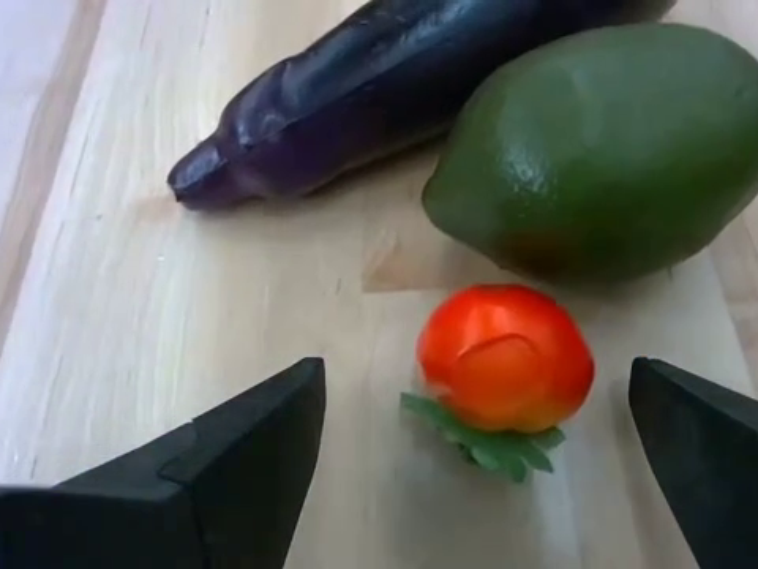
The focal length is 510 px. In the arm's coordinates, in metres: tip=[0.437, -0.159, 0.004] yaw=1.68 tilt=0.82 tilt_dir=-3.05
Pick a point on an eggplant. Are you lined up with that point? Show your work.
Eggplant: at (382, 87)
Where the gripper would land if it went straight down: (481, 378)
Offset right in the picture ~ -0.022 m
Offset up in the picture ~ 0.066 m
Picture right, in the arm's axes = (cos(yaw), sin(yaw)) = (cos(1.68), sin(1.68)) = (-0.109, 0.994)
Picture up, in the arm's axes = (-sin(yaw), cos(yaw)) = (-0.994, -0.109)
Move = offset right * picture right + offset up * picture up = -0.022 * (-0.109, 0.994) + 0.066 * (-0.994, -0.109) = (-0.063, -0.029) m
New position = tip + move = (0.437, -0.159) + (-0.063, -0.029) = (0.374, -0.188) m
Length of the move = sqrt((-0.063)**2 + (-0.029)**2) = 0.069 m
Lined up (within 0.02 m)? 0.069 >= 0.02, so no
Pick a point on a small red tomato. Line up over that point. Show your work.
Small red tomato: at (502, 357)
Where the gripper would land if it went straight down: (481, 378)
Offset right in the picture ~ 0.002 m
Offset up in the picture ~ -0.003 m
Picture right, in the arm's axes = (cos(yaw), sin(yaw)) = (cos(1.68), sin(1.68)) = (-0.109, 0.994)
Picture up, in the arm's axes = (-sin(yaw), cos(yaw)) = (-0.994, -0.109)
Move = offset right * picture right + offset up * picture up = 0.002 * (-0.109, 0.994) + (-0.003) * (-0.994, -0.109) = (0.003, 0.002) m
New position = tip + move = (0.437, -0.159) + (0.003, 0.002) = (0.440, -0.157) m
Length of the move = sqrt(0.003**2 + 0.002**2) = 0.004 m
Lined up before the move (within 0.02 m)? 0.004 < 0.02, so yes
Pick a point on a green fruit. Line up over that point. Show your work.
Green fruit: at (613, 146)
Where the gripper would land if it went straight down: (481, 378)
Offset right in the picture ~ 0.021 m
Offset up in the picture ~ 0.030 m
Picture right, in the arm's axes = (cos(yaw), sin(yaw)) = (cos(1.68), sin(1.68)) = (-0.109, 0.994)
Picture up, in the arm's axes = (-sin(yaw), cos(yaw)) = (-0.994, -0.109)
Move = offset right * picture right + offset up * picture up = 0.021 * (-0.109, 0.994) + 0.030 * (-0.994, -0.109) = (-0.032, 0.018) m
New position = tip + move = (0.437, -0.159) + (-0.032, 0.018) = (0.405, -0.141) m
Length of the move = sqrt((-0.032)**2 + 0.018**2) = 0.037 m
Lined up before the move (within 0.02 m)? 0.037 >= 0.02, so no
